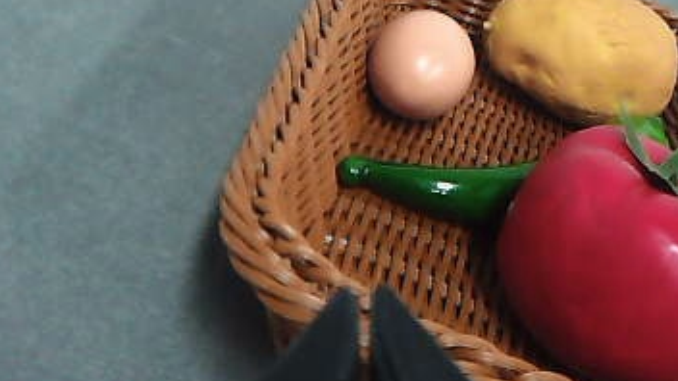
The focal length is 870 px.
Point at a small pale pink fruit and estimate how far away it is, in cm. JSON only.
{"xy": [422, 62], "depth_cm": 34.1}
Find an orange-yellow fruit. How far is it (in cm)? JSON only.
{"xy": [582, 45], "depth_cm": 38.3}
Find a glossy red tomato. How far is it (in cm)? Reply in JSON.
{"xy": [630, 264], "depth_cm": 24.9}
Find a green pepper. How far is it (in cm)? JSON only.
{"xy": [436, 187], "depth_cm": 31.0}
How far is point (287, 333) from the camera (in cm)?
20.9
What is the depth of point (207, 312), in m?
0.26
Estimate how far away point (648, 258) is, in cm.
24.7
